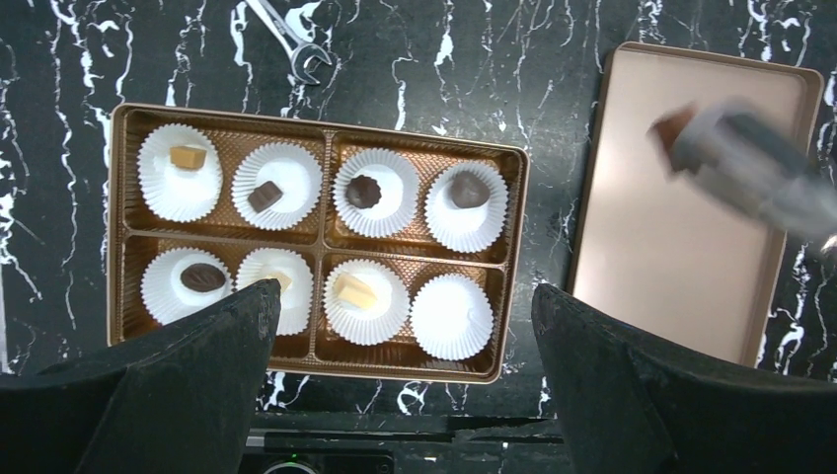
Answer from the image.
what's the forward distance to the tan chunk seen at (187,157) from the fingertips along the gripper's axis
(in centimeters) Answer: About 19.6 cm
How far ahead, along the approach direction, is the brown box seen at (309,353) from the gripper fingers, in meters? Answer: About 0.073 m
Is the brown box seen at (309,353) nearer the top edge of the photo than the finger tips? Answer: Nope
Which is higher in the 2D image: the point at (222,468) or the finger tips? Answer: The finger tips
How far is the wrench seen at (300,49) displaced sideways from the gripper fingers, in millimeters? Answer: Left by 93 mm
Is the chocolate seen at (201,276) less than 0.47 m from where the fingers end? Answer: Yep
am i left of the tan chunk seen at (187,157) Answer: Nope
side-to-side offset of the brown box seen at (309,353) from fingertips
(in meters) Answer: Left by 0.082 m
